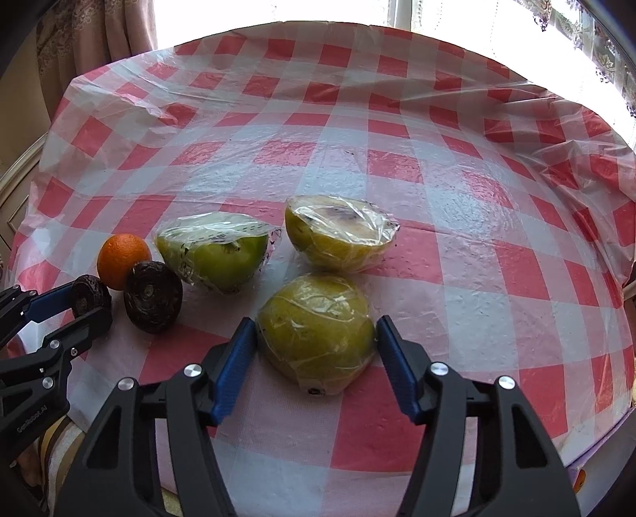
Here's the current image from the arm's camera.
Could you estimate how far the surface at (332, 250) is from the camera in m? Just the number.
0.11
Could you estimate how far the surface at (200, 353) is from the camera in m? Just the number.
0.12
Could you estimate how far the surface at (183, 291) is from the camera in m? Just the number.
0.13
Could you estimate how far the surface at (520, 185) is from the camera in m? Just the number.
0.24
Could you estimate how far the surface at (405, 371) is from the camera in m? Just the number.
0.08
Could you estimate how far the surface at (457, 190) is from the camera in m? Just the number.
0.21
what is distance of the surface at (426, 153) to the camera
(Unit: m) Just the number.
0.25
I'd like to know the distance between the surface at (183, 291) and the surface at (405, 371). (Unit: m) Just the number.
0.12
